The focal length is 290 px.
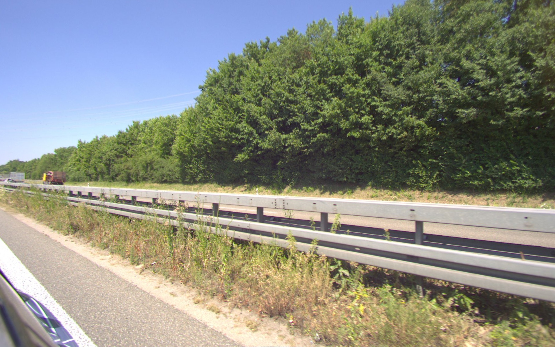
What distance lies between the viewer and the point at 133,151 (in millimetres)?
66221

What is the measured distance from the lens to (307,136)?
1092 inches

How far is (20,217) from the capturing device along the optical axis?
39.0ft

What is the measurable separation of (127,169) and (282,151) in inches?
1712

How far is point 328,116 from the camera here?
81.0 feet

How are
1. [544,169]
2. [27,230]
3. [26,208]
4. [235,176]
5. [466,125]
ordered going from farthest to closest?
[235,176]
[466,125]
[544,169]
[26,208]
[27,230]

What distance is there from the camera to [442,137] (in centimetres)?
2232

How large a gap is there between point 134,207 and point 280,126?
24.9 meters

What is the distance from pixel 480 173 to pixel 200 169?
34704mm

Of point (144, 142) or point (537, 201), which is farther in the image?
point (144, 142)

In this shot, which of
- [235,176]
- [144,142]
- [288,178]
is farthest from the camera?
[144,142]

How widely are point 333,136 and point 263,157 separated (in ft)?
31.4

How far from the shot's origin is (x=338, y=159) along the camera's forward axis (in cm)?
2796

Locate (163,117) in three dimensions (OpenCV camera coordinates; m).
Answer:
(-21.64, -10.44, 56.77)

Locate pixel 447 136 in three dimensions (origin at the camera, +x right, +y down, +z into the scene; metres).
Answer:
(13.33, -2.63, 22.03)

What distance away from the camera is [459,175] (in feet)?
69.4

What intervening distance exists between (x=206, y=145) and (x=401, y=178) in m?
26.3

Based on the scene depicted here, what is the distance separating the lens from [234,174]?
128ft

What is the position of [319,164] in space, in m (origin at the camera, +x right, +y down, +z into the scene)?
(4.72, -0.79, 29.42)

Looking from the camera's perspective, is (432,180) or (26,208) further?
(432,180)

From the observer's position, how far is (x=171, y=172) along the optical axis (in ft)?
163

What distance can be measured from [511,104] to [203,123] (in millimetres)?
34326
